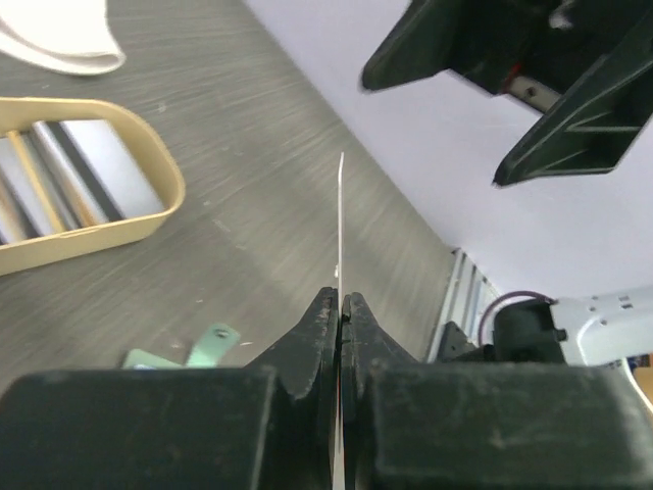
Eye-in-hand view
Could you tell me how far apart the point at (501, 177) and the point at (22, 251) really are? Answer in a sentence.
The distance is about 254 millimeters.
For this photo, is the point at (52, 120) or the point at (589, 321) closer to the camera? Answer in a sentence.
The point at (52, 120) is nearer.
How far off is the point at (589, 321) from the point at (453, 82)? Tell me briefly.
roughly 399 millimeters
